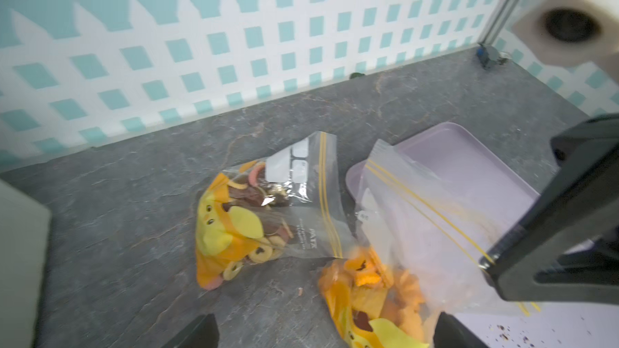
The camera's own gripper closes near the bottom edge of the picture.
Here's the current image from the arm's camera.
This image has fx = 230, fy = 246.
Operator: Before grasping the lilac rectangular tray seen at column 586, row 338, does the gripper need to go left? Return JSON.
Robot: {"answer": false}
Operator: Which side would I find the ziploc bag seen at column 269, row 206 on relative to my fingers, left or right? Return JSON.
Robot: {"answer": "left"}
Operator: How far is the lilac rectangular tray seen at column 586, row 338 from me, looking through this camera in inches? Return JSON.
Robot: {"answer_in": 11.0}
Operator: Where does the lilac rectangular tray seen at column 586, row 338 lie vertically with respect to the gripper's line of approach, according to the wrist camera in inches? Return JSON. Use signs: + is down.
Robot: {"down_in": 7.1}
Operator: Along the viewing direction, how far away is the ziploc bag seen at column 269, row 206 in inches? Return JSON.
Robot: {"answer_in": 10.6}
